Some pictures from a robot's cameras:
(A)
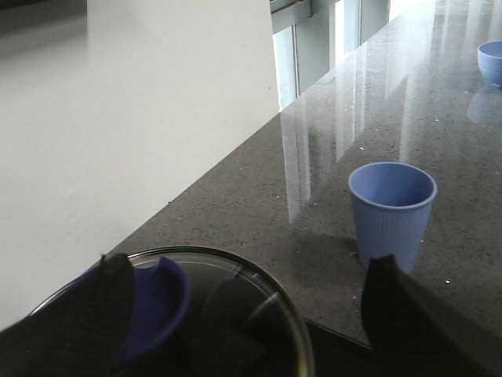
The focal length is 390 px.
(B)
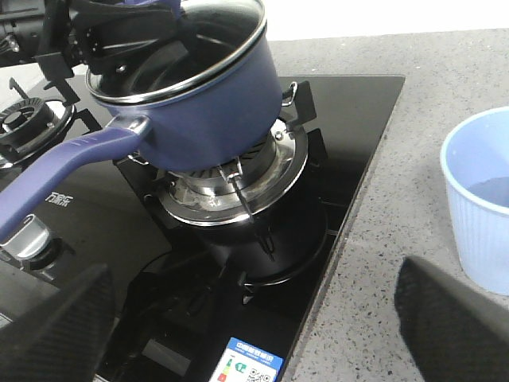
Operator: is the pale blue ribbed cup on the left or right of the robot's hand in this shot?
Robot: right
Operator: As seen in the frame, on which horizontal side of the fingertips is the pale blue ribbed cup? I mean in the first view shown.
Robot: right
